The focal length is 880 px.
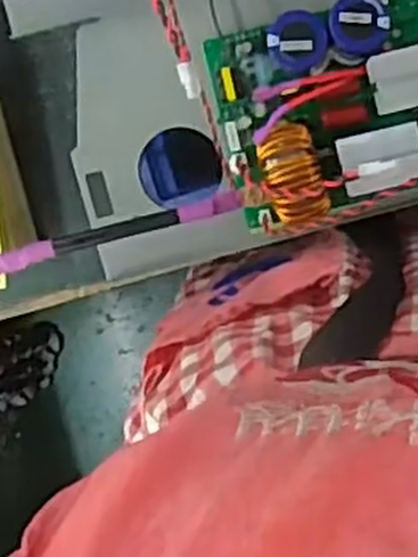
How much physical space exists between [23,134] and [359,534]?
1.623 feet

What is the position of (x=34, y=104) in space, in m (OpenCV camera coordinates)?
(-0.129, -0.129, 0.651)

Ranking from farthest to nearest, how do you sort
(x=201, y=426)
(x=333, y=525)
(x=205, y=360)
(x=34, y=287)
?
(x=34, y=287) → (x=205, y=360) → (x=201, y=426) → (x=333, y=525)

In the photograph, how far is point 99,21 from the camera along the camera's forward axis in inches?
21.57

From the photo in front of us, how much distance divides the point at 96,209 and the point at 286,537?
373 millimetres

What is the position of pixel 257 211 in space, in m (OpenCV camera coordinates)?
(0.031, -0.042, 0.550)

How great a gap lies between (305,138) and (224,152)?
0.065 m

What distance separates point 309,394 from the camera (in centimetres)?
29.0

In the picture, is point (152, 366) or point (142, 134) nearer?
point (152, 366)

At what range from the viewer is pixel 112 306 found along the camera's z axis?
0.943m

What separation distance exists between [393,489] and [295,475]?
0.027 metres

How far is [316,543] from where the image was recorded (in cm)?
23.2

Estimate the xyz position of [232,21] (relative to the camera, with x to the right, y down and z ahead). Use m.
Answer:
(0.015, -0.163, 0.544)

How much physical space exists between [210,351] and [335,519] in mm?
241

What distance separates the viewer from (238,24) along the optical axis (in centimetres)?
54.4

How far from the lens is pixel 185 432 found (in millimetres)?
276

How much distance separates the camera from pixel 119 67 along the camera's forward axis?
551 millimetres

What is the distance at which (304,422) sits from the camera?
0.903 ft

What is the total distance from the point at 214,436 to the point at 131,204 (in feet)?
1.038

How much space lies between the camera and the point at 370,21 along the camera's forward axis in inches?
19.14

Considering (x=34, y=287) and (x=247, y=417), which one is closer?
(x=247, y=417)

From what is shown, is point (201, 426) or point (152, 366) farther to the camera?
point (152, 366)

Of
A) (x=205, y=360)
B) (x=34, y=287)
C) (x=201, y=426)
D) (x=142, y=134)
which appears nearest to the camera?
(x=201, y=426)
